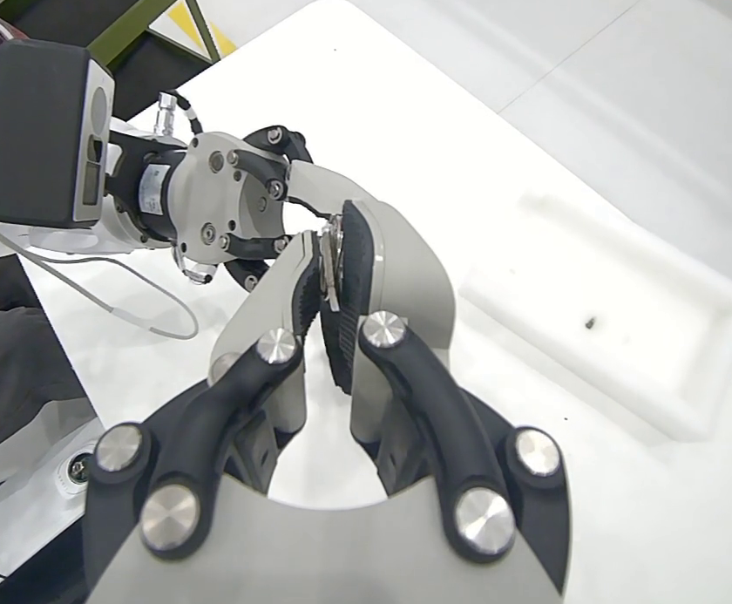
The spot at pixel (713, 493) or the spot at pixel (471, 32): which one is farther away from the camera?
The spot at pixel (471, 32).
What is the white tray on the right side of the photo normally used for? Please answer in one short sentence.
It is normally used for holding or sorting small items.
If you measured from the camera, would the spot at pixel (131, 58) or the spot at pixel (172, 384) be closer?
The spot at pixel (172, 384).
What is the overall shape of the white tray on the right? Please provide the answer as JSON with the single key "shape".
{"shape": "rectangular"}
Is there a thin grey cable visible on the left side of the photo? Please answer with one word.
Yes
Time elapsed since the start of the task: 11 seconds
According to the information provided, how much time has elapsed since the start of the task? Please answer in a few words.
11 seconds
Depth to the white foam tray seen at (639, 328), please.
~44.7 cm.
